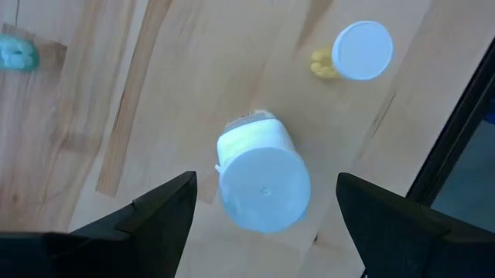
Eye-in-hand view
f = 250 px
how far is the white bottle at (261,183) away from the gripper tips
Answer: About 14 millimeters.
